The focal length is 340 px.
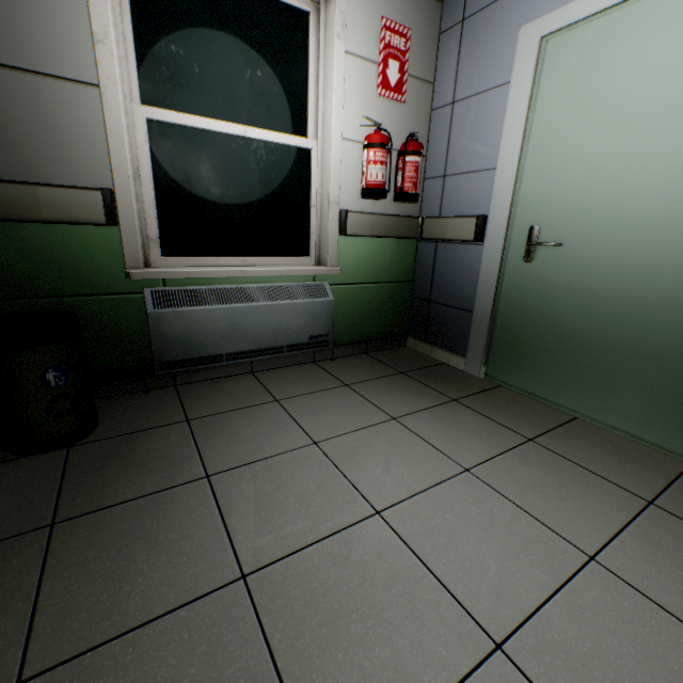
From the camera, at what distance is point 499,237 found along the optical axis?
90.1 inches

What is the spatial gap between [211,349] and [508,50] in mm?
2618

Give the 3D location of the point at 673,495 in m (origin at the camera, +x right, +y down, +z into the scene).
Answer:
(1.39, 0.64, 1.43)

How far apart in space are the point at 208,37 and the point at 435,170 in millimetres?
1725

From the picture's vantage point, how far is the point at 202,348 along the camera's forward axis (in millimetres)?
2111

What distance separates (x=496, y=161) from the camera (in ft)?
7.45

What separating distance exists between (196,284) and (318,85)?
5.07 ft

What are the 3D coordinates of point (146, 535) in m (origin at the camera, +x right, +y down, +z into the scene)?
(-0.65, 0.64, 1.13)

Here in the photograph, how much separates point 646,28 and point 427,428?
2147mm

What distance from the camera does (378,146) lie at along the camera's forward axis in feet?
7.48

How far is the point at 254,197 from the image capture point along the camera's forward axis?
2271 millimetres

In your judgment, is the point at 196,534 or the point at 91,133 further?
the point at 91,133

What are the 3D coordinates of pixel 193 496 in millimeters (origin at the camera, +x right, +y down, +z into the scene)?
(-564, 593, 1304)

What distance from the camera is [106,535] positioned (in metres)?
1.13

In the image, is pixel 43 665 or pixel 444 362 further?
pixel 444 362

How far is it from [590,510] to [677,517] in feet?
1.07

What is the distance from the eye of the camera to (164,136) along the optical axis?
6.33 feet

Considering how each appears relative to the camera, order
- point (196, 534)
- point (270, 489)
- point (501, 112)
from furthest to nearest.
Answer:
1. point (501, 112)
2. point (270, 489)
3. point (196, 534)

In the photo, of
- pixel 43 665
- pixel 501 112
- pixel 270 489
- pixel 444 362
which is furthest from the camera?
pixel 444 362

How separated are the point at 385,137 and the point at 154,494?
7.91 feet

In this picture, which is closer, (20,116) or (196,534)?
(196,534)

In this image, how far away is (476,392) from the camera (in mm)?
2314

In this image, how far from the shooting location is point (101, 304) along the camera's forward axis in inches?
74.4
